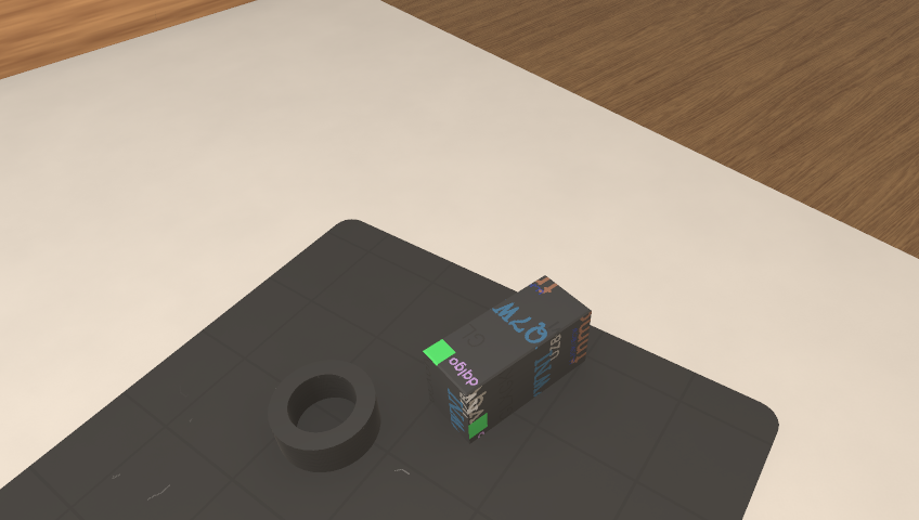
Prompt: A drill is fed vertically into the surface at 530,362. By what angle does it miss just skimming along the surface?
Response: Roughly 0°.

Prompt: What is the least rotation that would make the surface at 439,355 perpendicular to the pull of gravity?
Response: Roughly 1°.

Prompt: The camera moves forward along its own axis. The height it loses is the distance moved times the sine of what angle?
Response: Roughly 43°.

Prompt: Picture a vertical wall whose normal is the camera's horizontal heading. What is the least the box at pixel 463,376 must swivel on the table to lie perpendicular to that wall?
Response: Roughly 55°.

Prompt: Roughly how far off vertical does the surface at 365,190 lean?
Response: Roughly 90°.

